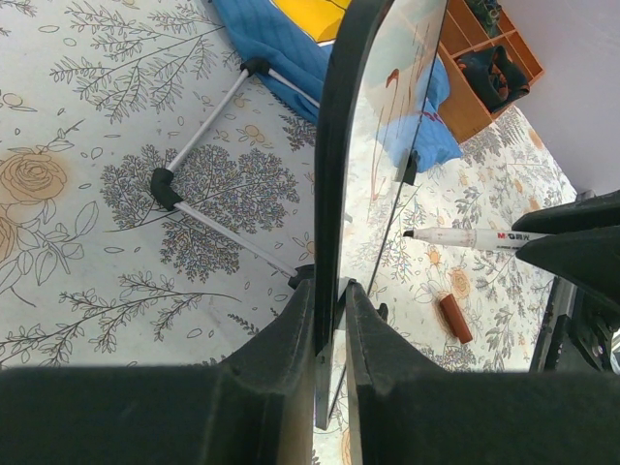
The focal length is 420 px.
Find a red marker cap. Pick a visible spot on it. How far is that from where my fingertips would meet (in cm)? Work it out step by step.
Where the fingertips would meet: pixel (332, 289), depth ~ 14.9 cm
Red marker cap: pixel (454, 319), depth ~ 35.2 cm
Ahead = object depth - fingertip depth = 35.2 - 14.9 = 20.3 cm
Right of the fingertips ~ 10.0 cm
Down from the fingertips ~ 5.1 cm
Straight-line distance = sqrt(ahead**2 + right**2 + down**2) = sqrt(20.3**2 + 10.0**2 + 5.1**2) = 23.2 cm
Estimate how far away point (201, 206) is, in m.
0.254
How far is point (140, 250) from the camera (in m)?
0.221
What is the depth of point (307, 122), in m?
0.346
